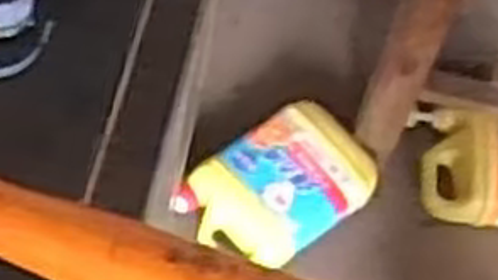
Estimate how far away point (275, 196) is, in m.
1.446
